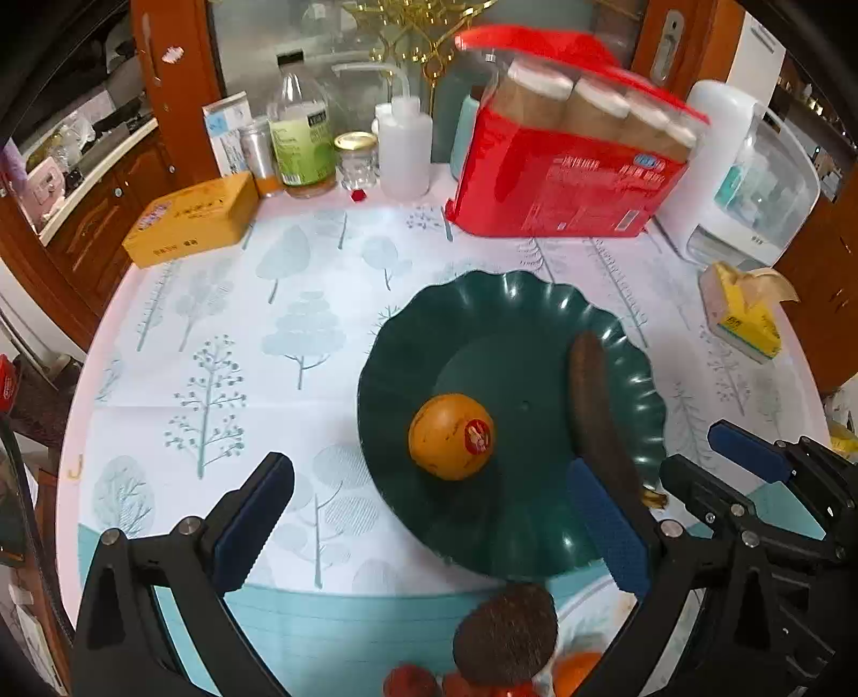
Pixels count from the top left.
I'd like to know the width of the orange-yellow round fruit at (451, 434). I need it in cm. 4.9 cm
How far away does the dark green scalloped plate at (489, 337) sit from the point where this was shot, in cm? 26.6 cm
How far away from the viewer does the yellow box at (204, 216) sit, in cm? 28.0 cm
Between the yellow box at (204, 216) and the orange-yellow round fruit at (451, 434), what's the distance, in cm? 34.9 cm
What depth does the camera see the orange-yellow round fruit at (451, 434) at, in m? 0.174 m
